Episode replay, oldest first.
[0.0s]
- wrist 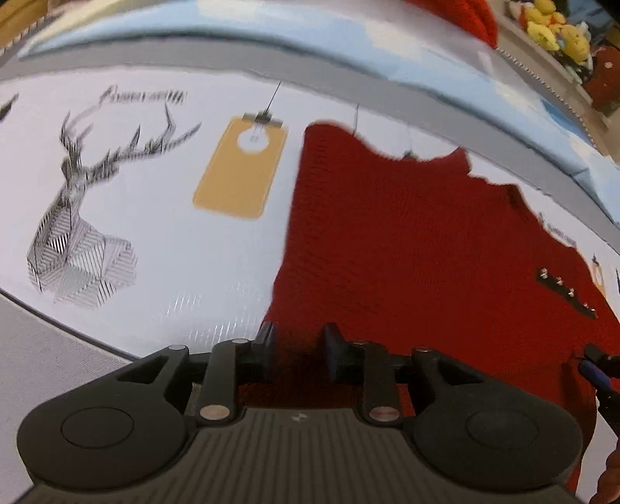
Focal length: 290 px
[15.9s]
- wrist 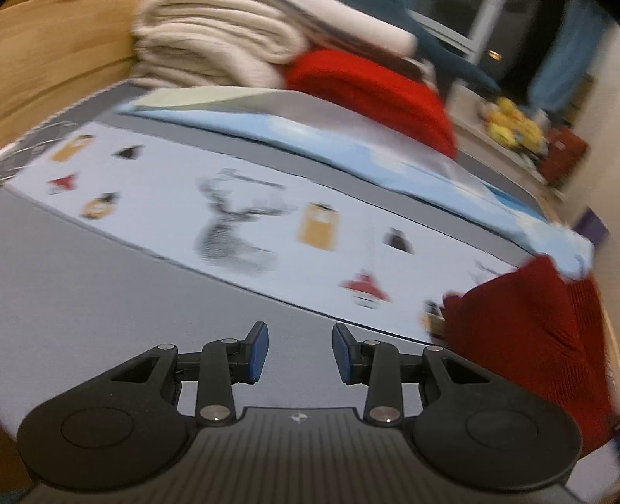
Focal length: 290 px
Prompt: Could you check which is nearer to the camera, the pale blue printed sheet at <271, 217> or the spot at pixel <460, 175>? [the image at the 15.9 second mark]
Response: The pale blue printed sheet at <271, 217>

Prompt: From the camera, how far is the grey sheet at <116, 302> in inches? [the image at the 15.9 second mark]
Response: Roughly 13.5 in

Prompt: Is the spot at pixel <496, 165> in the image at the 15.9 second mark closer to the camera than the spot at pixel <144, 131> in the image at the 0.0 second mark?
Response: No

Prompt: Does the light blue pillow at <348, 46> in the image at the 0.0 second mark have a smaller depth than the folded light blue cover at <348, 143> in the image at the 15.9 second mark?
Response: Yes

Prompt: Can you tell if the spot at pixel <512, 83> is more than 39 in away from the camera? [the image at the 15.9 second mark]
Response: Yes

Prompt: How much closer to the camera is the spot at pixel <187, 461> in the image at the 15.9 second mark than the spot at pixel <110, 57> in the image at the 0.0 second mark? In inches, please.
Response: 9.6 in

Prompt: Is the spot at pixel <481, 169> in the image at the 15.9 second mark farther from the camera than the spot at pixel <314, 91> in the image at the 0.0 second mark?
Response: Yes

